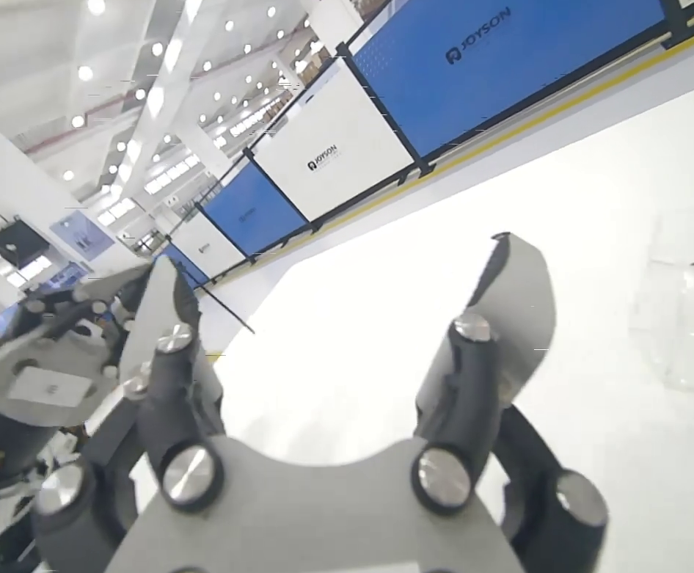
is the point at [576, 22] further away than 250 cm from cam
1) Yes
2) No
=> 2
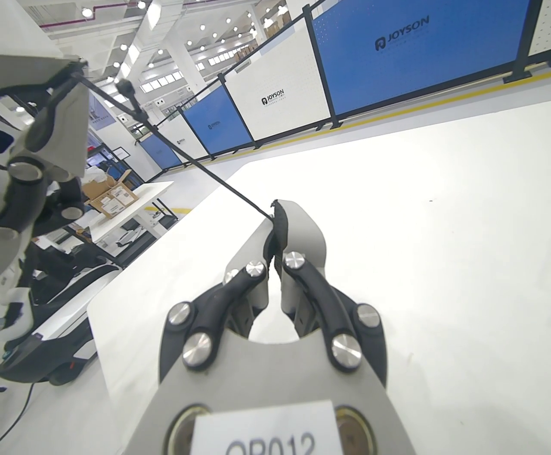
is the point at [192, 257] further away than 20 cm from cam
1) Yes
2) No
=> 1
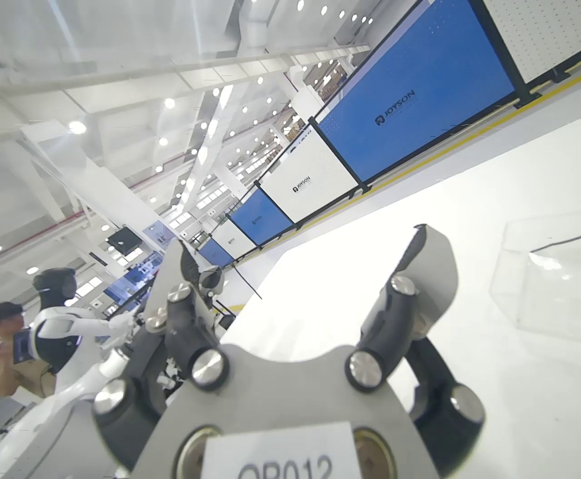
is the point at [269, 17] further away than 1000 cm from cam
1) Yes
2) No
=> 2
